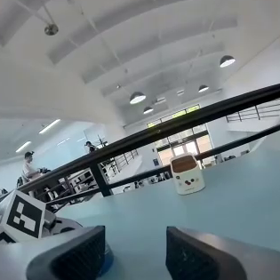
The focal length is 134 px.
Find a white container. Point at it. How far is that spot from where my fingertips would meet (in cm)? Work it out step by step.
Where the fingertips would meet: at (123, 223), depth ≈ 10.7 cm
White container: at (186, 174), depth ≈ 42.1 cm
Forward = object depth - fingertip depth = 42.1 - 10.7 = 31.4 cm
Right of the fingertips ≈ 18.6 cm
Down from the fingertips ≈ -0.5 cm
Distance = sqrt(forward^2 + right^2 + down^2) = sqrt(31.4^2 + 18.6^2 + (-0.5)^2) = 36.5 cm
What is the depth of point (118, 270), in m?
0.23
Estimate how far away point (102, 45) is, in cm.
293.8
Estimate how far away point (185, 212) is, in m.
0.34
